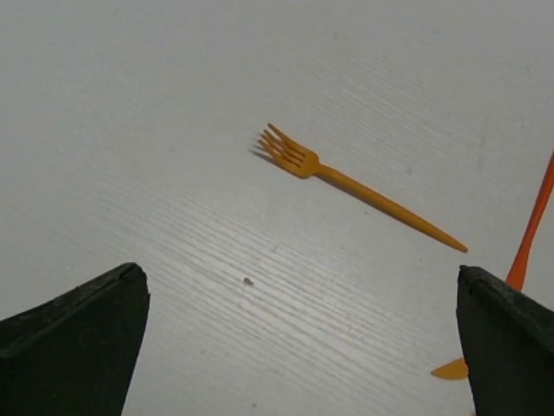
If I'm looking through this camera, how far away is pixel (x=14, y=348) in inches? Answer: That's 3.6 in.
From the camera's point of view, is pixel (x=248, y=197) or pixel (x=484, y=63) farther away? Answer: Pixel (x=484, y=63) lies farther out.
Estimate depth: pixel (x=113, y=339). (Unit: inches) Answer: 5.1 in.
